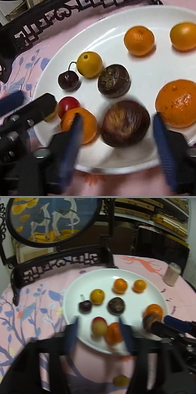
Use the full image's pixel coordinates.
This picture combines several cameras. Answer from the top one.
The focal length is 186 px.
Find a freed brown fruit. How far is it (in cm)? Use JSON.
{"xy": [125, 127], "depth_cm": 13.4}
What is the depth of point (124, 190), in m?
0.147
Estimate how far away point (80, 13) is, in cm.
39.9
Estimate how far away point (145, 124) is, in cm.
14.0
